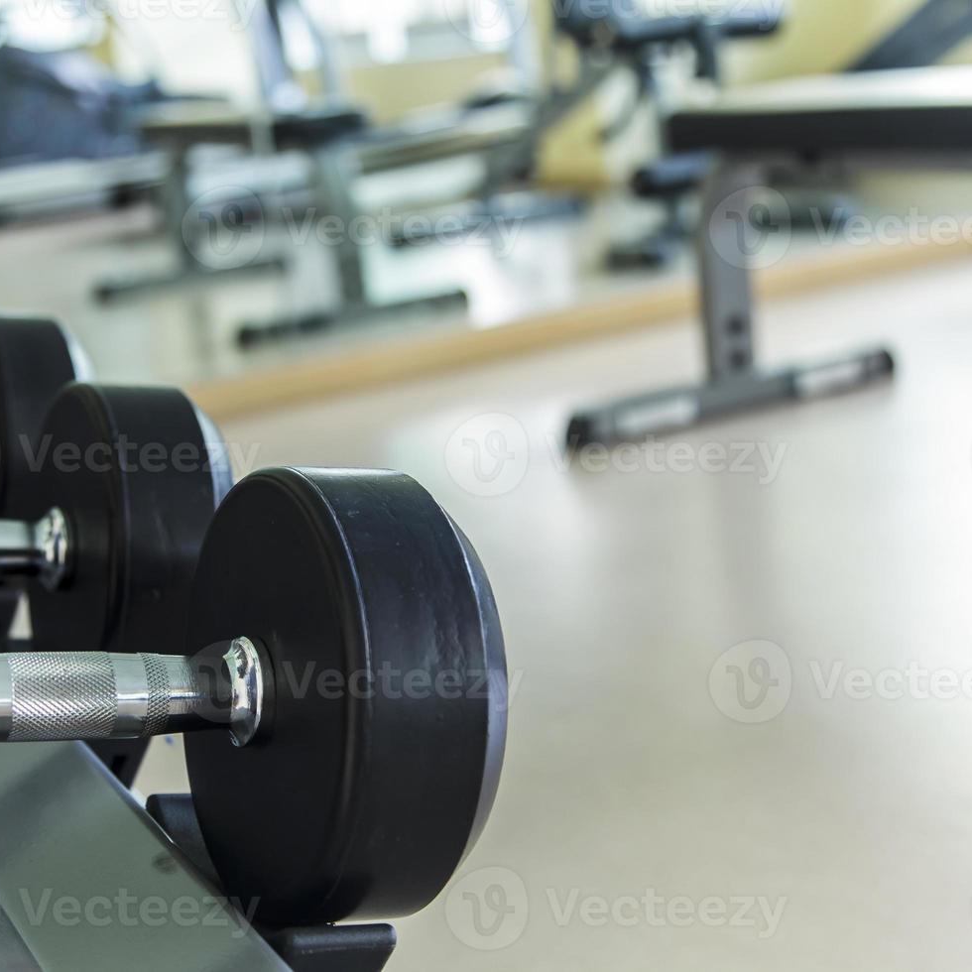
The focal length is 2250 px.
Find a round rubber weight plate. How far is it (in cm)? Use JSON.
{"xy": [347, 697], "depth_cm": 83.7}
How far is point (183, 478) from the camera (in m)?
1.04
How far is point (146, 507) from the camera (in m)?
1.03
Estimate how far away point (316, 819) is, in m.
0.86
